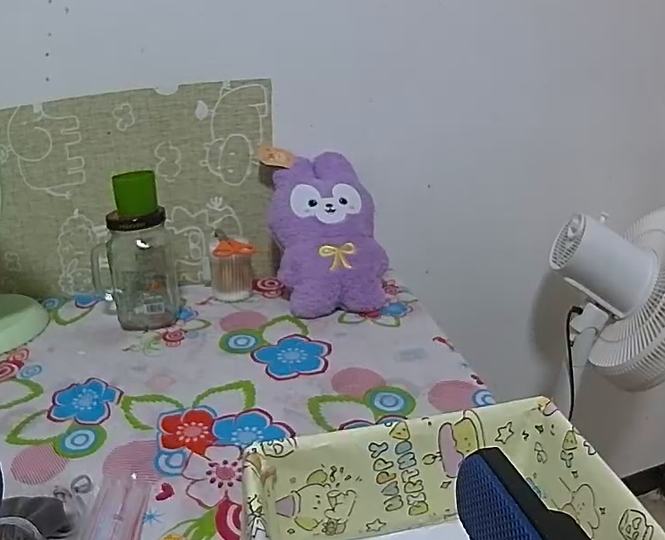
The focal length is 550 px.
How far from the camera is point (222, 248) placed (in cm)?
67.3

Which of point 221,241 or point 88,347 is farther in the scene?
point 221,241

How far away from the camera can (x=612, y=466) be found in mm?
1151

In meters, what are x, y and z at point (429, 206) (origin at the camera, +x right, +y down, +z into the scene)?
(0.147, -0.095, 0.818)

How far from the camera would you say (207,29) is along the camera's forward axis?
0.667m

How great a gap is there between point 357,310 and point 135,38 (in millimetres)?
454

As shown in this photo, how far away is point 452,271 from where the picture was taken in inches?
34.02

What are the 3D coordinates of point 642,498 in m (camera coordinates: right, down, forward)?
(0.868, 0.586, 1.230)

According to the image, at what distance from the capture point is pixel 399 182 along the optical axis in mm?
796

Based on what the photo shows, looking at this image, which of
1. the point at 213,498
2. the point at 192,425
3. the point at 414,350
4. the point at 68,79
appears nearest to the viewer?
the point at 213,498

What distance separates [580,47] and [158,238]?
2.359ft

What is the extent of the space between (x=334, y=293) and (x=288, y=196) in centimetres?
13.9

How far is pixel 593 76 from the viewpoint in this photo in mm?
808

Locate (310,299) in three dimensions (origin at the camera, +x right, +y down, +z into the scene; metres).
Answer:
(-0.026, 0.034, 0.656)

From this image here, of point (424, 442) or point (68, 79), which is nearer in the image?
point (424, 442)

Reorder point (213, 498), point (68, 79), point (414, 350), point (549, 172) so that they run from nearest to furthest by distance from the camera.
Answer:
1. point (213, 498)
2. point (414, 350)
3. point (68, 79)
4. point (549, 172)

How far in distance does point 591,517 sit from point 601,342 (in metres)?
0.579

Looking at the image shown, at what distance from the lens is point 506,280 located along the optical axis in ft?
2.926

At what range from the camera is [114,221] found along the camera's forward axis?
0.593 m

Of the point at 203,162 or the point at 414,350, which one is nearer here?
the point at 414,350

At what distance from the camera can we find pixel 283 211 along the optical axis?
0.691 meters

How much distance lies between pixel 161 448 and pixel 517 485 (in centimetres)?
38.8

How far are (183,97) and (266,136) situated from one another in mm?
124
